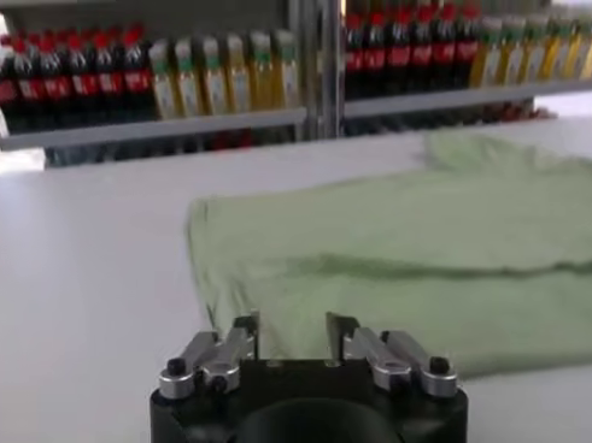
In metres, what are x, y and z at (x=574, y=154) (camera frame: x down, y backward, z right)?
(-0.101, -0.628, 0.420)

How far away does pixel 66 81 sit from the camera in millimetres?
1062

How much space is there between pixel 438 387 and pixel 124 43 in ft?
3.88

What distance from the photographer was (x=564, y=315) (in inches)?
13.00

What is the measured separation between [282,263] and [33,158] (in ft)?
5.59

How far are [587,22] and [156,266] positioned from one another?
1.51 m

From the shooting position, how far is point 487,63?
4.165ft

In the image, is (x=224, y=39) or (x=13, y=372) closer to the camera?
(x=13, y=372)

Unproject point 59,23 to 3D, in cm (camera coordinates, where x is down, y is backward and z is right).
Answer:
(-65.8, -127.1, -78.6)

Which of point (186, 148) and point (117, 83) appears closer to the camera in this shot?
point (117, 83)

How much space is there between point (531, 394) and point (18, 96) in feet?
4.30

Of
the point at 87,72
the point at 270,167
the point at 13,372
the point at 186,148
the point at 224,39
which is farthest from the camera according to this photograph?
the point at 186,148

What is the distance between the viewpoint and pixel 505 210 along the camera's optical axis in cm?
48.6

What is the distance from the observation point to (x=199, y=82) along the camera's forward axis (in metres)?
1.15

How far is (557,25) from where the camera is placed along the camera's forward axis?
1.26 m

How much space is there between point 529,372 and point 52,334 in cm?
37.1

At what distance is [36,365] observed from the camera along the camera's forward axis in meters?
0.29

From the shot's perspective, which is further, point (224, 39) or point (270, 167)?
point (224, 39)

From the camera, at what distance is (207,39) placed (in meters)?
1.15

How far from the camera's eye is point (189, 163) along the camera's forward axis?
64.1cm

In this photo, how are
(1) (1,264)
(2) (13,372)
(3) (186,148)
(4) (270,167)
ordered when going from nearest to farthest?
(2) (13,372), (1) (1,264), (4) (270,167), (3) (186,148)

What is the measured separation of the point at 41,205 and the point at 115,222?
0.447 feet

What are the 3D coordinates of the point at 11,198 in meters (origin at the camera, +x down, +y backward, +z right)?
(-0.034, -0.549, -0.414)
